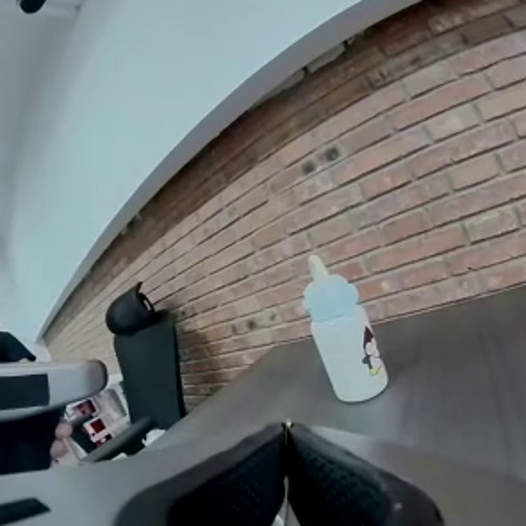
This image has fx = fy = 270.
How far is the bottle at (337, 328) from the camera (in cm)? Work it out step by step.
True size ~ 8.3 cm
Edges: (312, 338), (367, 317)
Size in the image = sqrt((367 - 312)**2 + (338 - 317)**2) = 59 px
Distance from the camera = focal length * true size / size in the image = 270 * 8.3 / 59 = 38.0 cm
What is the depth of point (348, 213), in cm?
64.1
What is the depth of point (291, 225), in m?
0.722
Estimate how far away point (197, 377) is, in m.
1.114
